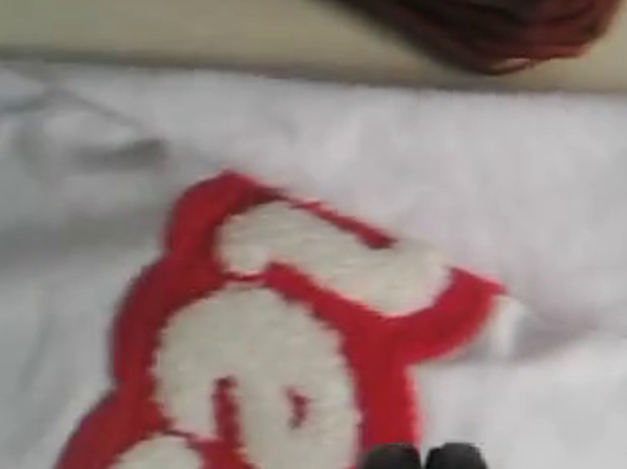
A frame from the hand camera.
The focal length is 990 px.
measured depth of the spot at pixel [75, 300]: 242 mm
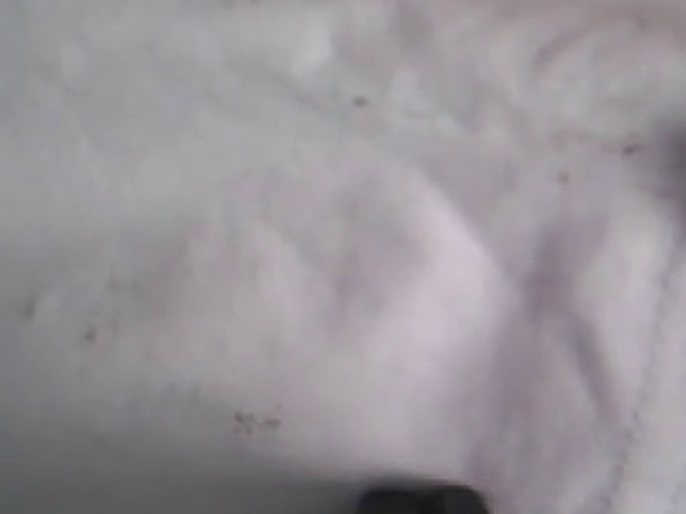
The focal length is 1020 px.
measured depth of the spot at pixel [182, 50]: 108 mm
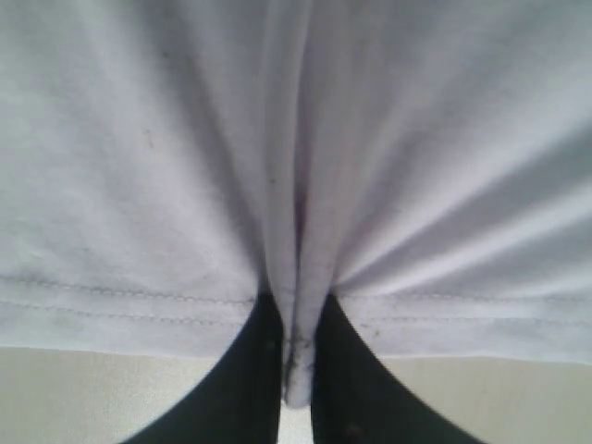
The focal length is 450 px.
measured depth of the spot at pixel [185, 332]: 119 mm
